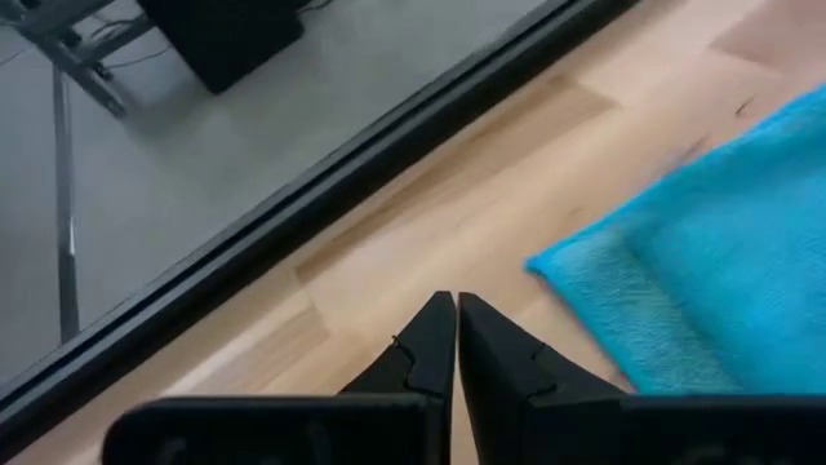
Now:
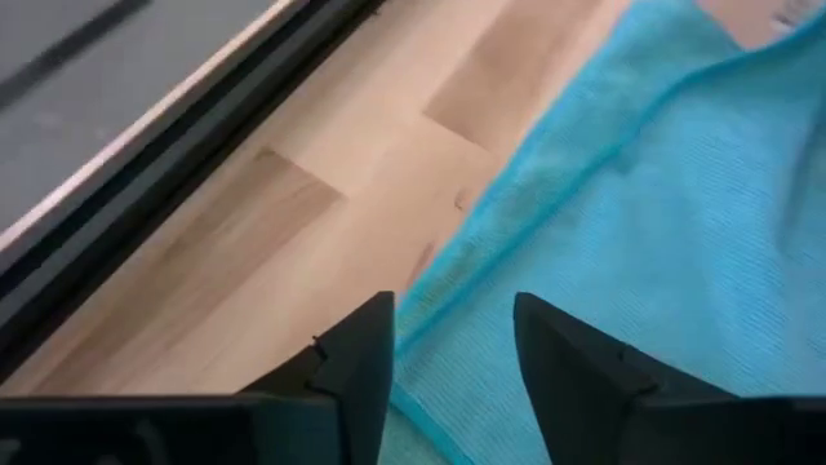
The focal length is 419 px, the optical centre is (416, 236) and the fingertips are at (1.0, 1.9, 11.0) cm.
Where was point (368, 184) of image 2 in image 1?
[646, 97]
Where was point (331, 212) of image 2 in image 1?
[604, 116]
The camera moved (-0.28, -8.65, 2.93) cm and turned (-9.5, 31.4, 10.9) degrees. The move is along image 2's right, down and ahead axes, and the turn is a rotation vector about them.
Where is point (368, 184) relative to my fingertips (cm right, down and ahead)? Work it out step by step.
Match in image 1: (646, 97)
Lens distortion: small
Corrected for the turn = (646, 97) rotated by (9.5, -31.4, -10.9) degrees = (370, 16)
Parallax in y = 16 - 184 = -168 px
Pixels from centre = 16 - 236 = -220 px
Depth = (focal length · move down - pixels from centre · move ahead) / parallax = (419 · (-8.65) - (-220) · 2.93) / (-168) = (-3624.35 - (-644.6)) / (-168) = -2979.75 / (-168) = 17.7 cm
Right of the camera = (x - centre x) · depth / focal length = (368 - 416) · 17.7 / 419 = -2.0 cm
Down from the camera = (y - centre y) · depth / focal length = (184 - 236) · 17.7 / 419 = -2.2 cm
Offset = (right, down, depth) - fingertips = (-2.0, -2.2, 17.7) - (1.0, 1.9, 11.0) = (-3.0, -4.1, 6.7) cm
If I closed now, would that point be between the fingertips? no
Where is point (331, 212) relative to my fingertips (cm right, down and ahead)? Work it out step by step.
Match in image 1: (604, 116)
Lens distortion: small
Corrected for the turn = (604, 116) rotated by (9.5, -31.4, -10.9) degrees = (335, 35)
Parallax in y = 35 - 212 = -177 px
Pixels from centre = 35 - 236 = -201 px
Depth = (focal length · move down - pixels from centre · move ahead) / parallax = (419 · (-8.65) - (-201) · 2.93) / (-177) = (-3624.35 - (-588.93)) / (-177) = -3035.42 / (-177) = 17.1 cm
Right of the camera = (x - centre x) · depth / focal length = (331 - 416) · 17.1 / 419 = -3.5 cm
Down from the camera = (y - centre y) · depth / focal length = (212 - 236) · 17.1 / 419 = -1.0 cm
Offset = (right, down, depth) - fingertips = (-3.5, -1.0, 17.1) - (1.0, 1.9, 11.0) = (-4.5, -2.9, 6.1) cm
If I closed now, would that point be between the fingertips? no
